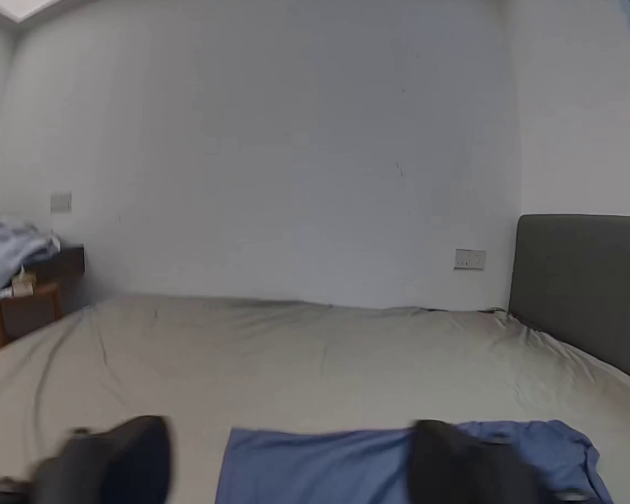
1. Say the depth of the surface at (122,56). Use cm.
128.5 cm
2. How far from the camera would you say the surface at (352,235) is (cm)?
139.4 cm
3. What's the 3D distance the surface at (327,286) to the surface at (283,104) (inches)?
34.0 in
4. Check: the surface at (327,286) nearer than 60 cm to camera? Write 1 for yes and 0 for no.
0
